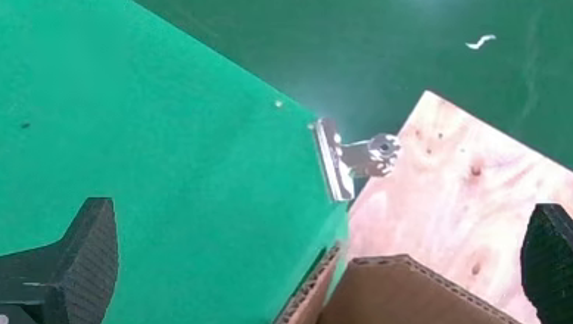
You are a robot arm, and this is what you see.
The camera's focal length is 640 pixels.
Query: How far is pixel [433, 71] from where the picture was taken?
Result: Roughly 21.7 in from the viewpoint.
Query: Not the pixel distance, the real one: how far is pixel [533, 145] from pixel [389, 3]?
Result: 6.9 in or so.
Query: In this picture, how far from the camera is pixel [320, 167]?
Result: Looks like 20.1 in.
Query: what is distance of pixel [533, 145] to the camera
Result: It's roughly 20.8 in from the lens.
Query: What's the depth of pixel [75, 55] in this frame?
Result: Somewhere near 21.6 in.
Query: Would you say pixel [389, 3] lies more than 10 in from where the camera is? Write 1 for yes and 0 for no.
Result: 1
